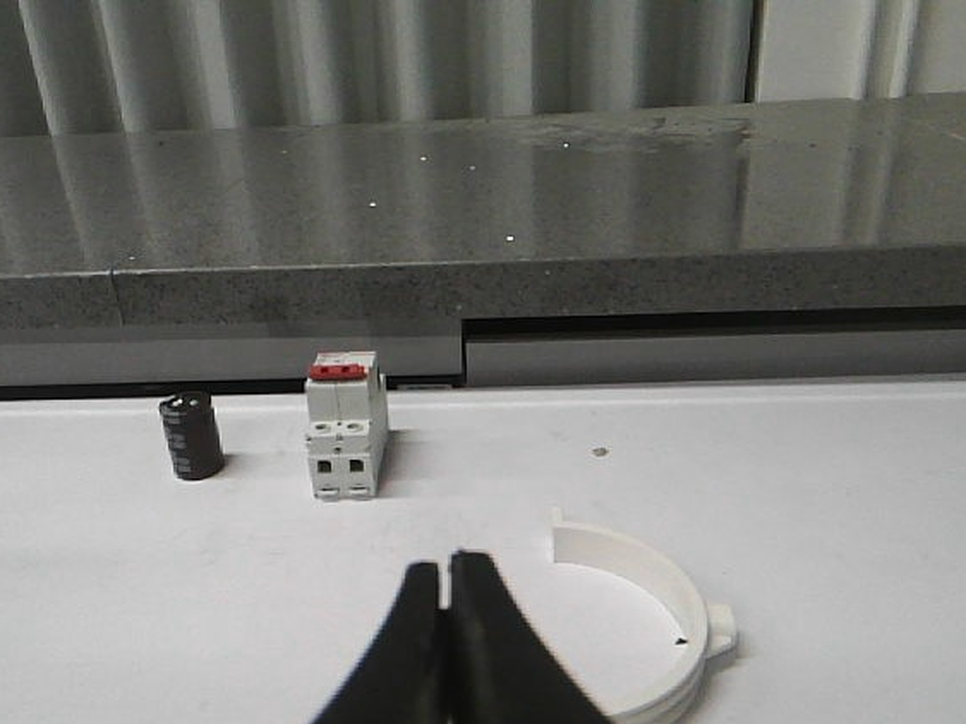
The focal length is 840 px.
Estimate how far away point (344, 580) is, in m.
0.41
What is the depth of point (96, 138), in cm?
103.5
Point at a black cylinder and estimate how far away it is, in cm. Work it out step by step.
Pixel: (186, 412)
Opposite edges: (182, 394), (202, 478)
Apparent span = √((202 − 182)² + (478 − 394)²) = 86 px
Real span ≈ 5.1 cm
Distance = focal length × real span ÷ apparent span = 840 × 5.1 ÷ 86 = 49.8 cm
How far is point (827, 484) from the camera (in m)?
0.47
